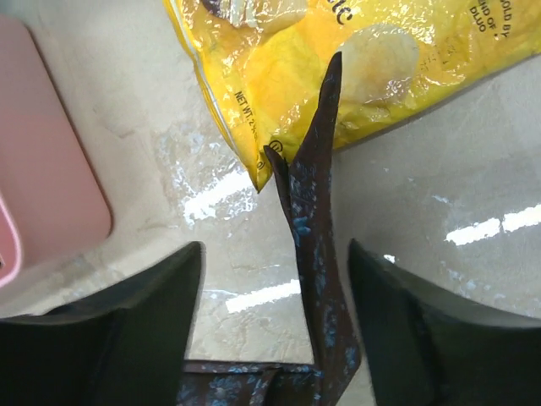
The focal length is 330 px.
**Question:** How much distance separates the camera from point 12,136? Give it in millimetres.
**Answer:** 235

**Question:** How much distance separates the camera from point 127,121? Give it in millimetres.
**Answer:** 270

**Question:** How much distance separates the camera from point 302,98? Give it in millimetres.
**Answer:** 184

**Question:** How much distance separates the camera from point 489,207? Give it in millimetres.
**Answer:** 178

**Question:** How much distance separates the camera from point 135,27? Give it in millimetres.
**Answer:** 252

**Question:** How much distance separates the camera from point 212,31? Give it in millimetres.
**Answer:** 208

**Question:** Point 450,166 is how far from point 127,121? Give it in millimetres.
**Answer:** 240

